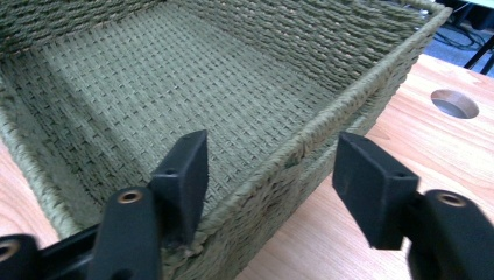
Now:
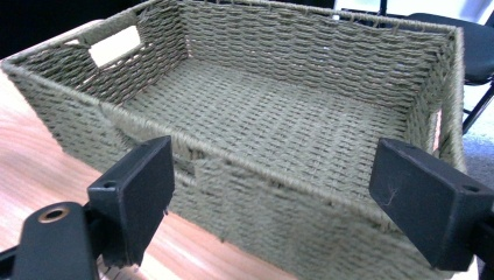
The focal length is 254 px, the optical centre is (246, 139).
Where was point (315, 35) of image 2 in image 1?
out of view
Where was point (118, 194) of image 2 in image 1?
on the gripper
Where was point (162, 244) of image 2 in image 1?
out of view
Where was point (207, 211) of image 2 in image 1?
out of view
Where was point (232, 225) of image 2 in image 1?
out of view
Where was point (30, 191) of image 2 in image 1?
hidden
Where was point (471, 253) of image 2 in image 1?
on the gripper
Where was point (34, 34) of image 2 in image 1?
out of view
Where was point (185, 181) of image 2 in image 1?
out of view
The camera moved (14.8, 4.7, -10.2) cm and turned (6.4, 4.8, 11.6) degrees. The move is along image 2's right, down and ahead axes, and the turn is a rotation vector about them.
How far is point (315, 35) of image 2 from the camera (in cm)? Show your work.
In image 1: out of view, so can't triangulate
Depth ≈ 33.2 cm
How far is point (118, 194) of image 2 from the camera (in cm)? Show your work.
In image 1: it moves with the camera, so can't triangulate
Depth ≈ 6.2 cm
